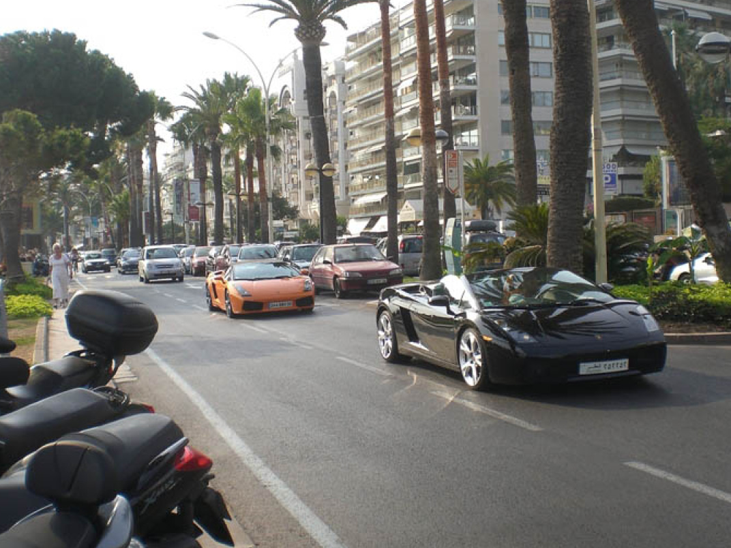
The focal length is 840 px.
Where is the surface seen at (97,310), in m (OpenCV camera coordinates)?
(-1.72, 0.23, 5.42)

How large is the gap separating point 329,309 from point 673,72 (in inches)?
395

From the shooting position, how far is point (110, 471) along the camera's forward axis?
270 cm

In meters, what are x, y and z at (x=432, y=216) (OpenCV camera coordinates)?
(2.16, -1.85, 27.15)

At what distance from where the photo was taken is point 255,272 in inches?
838

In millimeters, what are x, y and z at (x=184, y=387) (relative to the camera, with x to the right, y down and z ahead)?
(-2229, 1398, 10365)

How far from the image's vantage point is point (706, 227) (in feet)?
50.1

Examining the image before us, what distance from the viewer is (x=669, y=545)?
4.42 metres

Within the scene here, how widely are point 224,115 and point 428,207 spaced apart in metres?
39.5

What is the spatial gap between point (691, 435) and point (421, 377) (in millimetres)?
4120

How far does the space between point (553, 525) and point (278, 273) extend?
16.9 meters

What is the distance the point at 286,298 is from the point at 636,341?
40.7 feet

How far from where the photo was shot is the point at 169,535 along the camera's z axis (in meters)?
3.40

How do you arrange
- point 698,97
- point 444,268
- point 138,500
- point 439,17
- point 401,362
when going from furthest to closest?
point 698,97, point 439,17, point 444,268, point 401,362, point 138,500

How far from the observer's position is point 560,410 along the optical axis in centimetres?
804

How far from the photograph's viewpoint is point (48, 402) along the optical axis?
3935 millimetres

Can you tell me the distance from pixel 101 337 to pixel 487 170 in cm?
6285

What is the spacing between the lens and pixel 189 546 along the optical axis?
330 cm

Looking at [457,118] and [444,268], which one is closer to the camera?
[444,268]

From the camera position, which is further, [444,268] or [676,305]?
[444,268]

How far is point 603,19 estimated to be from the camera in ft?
259

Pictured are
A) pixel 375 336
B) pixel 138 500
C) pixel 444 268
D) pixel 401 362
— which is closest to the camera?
pixel 138 500
